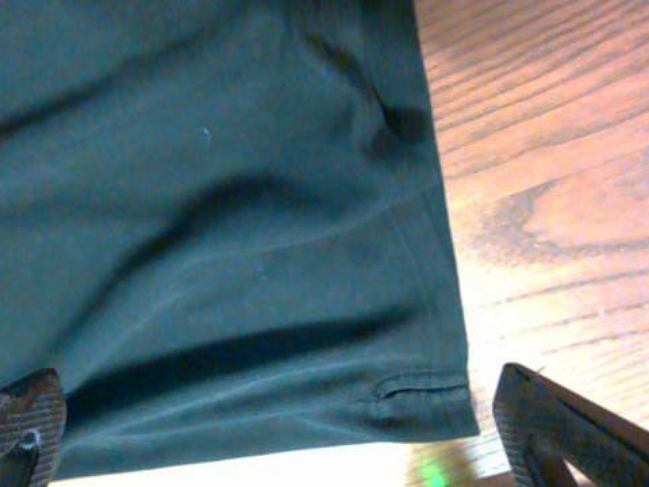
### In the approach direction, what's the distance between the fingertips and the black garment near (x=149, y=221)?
Still 12.7 cm.

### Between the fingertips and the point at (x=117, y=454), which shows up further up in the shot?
In the shot, the fingertips appear further up.

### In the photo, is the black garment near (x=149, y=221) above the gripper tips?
Yes.

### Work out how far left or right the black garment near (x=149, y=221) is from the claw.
Close to 6.3 cm to the left.

